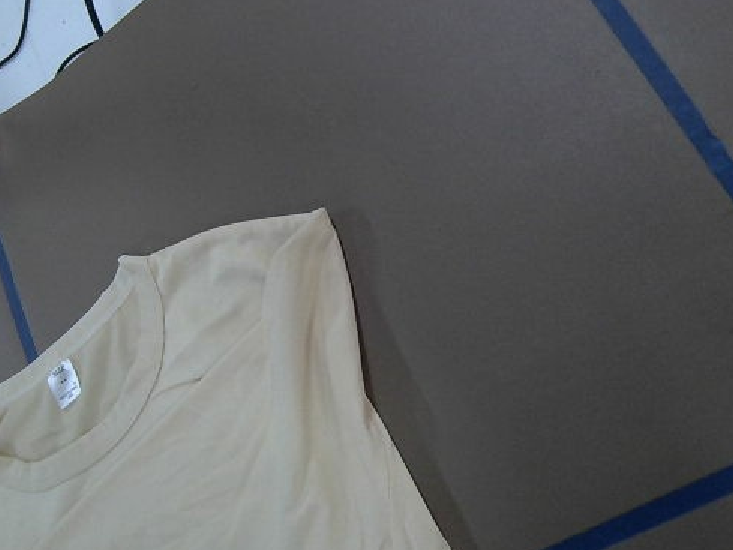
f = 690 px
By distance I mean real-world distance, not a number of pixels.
Input: I want to know how far pixel [690, 403] is from pixel [20, 523]. A rough figure will do. Spell it out.
Output: forty centimetres
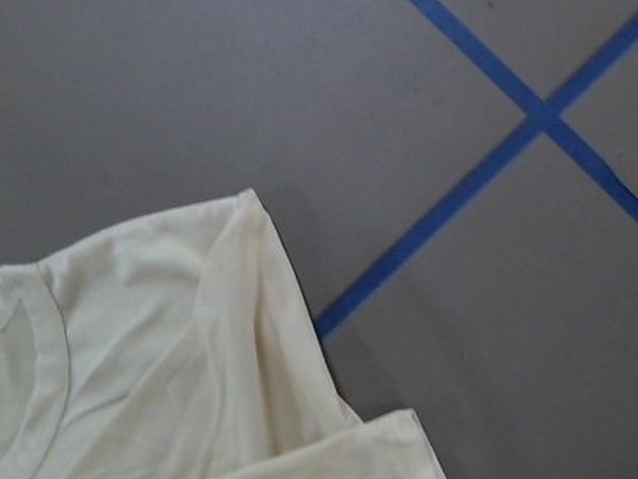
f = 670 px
Input: I want to know how far pixel [416, 280] is from pixel [195, 212]. A rough figure will do. Spell it out.
Output: twelve centimetres
